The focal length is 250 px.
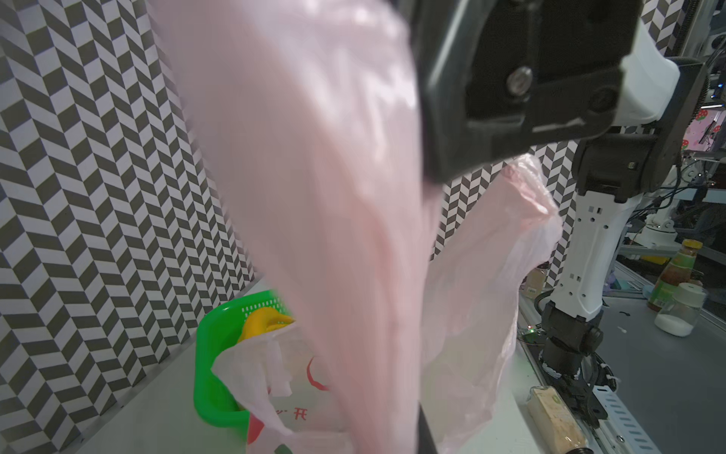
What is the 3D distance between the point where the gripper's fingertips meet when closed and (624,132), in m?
0.42

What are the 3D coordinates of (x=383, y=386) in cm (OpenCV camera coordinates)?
(-0.2, 3.0, 6.0)

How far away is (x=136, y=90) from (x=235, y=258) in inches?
15.06

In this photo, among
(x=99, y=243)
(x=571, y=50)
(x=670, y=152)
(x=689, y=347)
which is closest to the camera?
(x=571, y=50)

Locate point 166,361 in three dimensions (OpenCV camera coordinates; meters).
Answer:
(-0.450, 0.209, 0.505)

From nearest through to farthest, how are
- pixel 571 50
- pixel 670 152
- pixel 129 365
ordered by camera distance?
pixel 571 50, pixel 670 152, pixel 129 365

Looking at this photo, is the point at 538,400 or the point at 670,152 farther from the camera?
the point at 538,400

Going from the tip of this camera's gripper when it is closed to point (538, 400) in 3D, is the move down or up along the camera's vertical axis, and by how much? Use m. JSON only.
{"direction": "down", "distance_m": 0.178}

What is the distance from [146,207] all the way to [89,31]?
9.35 inches

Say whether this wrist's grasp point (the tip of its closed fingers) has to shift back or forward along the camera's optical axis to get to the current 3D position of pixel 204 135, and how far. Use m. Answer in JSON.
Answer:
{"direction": "back", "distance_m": 0.046}

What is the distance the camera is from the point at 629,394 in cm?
46.3

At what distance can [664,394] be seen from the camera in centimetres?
46.4

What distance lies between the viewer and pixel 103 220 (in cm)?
39.3

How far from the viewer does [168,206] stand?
0.49 meters

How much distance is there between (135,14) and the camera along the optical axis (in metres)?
0.42

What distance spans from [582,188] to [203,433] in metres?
0.64

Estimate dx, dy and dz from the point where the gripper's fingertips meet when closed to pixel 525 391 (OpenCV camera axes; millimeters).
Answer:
(243, 190, 370)

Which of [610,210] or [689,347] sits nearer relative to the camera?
[610,210]

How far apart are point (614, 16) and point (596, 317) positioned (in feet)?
1.50

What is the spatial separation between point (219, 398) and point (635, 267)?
1.43m

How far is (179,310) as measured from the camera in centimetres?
53.1

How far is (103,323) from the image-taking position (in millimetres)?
401

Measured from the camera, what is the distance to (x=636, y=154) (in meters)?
0.30

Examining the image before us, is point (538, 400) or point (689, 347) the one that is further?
point (689, 347)

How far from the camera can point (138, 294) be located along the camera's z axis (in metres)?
0.45

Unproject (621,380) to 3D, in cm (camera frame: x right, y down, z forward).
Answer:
(44.3, 23.6, 49.0)

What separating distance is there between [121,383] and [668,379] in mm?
1003
